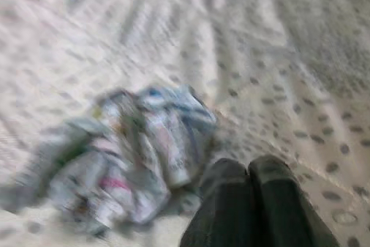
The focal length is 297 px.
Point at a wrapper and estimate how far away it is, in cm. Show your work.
Location: (120, 159)
Edge pixels: (61, 213), (190, 88)
Apparent size = sqrt((190 - 61)^2 + (213 - 88)^2) = 180 px
True size ≈ 9.5 cm
Depth = focal length * true size / apparent size = 297 * 9.5 / 180 = 15.7 cm
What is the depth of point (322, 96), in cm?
20.6
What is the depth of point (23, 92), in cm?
21.3
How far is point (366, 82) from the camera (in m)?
0.217
